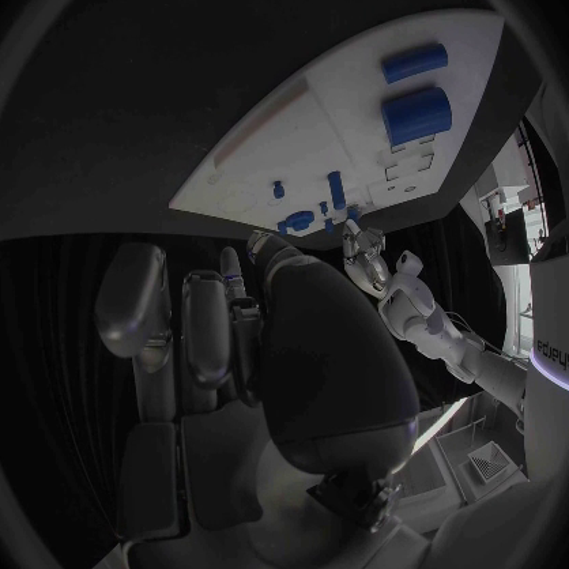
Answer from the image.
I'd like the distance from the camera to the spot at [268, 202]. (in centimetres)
29.0
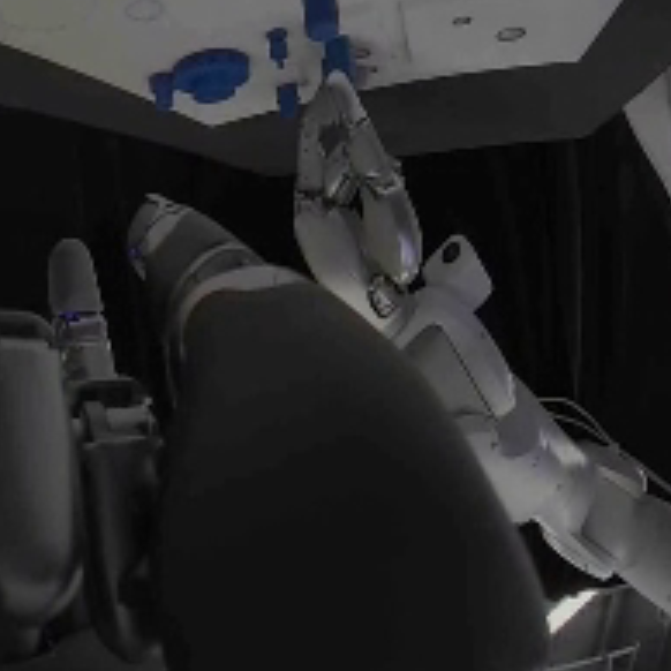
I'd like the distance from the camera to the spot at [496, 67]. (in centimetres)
39.9
